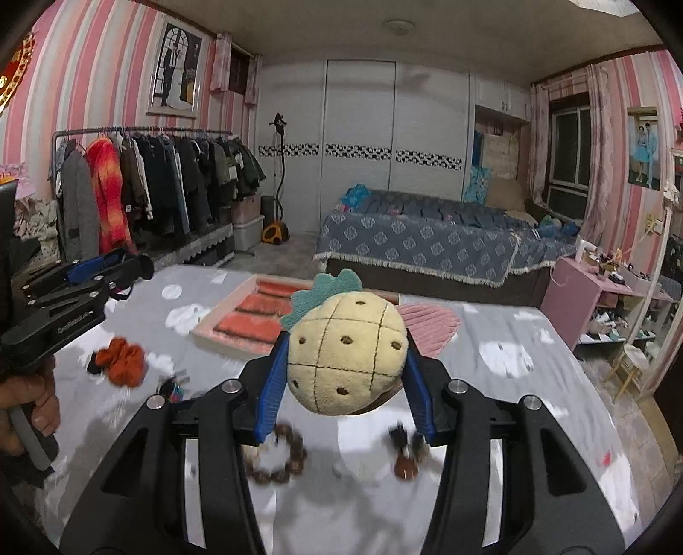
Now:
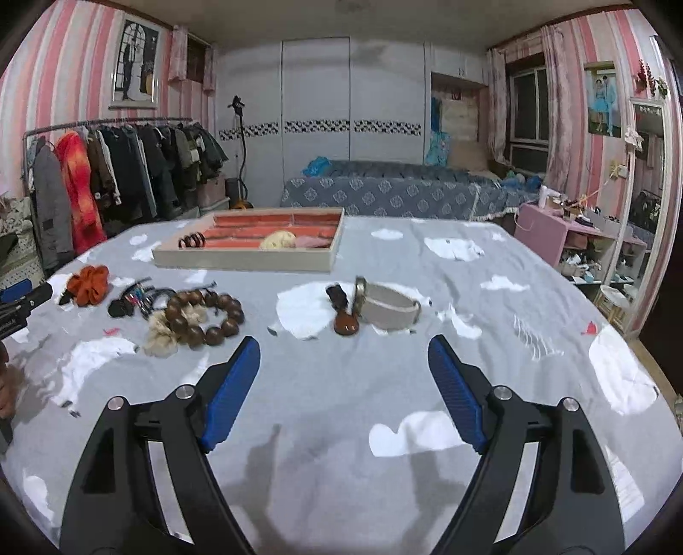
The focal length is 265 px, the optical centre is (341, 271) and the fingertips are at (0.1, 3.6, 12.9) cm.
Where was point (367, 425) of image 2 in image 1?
out of view
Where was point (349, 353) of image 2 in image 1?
[408, 501]
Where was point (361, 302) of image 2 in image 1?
[420, 443]
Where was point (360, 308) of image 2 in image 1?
[419, 450]
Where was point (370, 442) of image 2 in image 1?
out of view
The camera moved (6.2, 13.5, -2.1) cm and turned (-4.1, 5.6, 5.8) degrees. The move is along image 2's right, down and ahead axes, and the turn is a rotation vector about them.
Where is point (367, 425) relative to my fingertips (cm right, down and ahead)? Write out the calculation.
Match in image 1: out of view, so can't triangulate
Depth by eye ≈ 15.6 cm
Right of the camera ≈ 1.8 cm
Down from the camera ≈ 10.4 cm
From the fingertips = (right, down, depth) - fingertips = (1.8, 10.4, 15.6) - (0.1, 3.6, 12.9) = (1.7, 6.8, 2.7) cm
If I closed now, would that point be between the fingertips? no
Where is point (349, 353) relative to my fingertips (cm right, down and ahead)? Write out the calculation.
Match in image 1: (408, 501)
Lens distortion: too large to triangulate
Depth by eye ≈ 22.5 cm
Right of the camera ≈ 0.7 cm
Down from the camera ≈ 7.2 cm
From the fingertips = (right, down, depth) - fingertips = (0.7, 7.2, 22.5) - (0.1, 3.6, 12.9) = (0.6, 3.6, 9.6) cm
If I closed now, would that point be between the fingertips? no
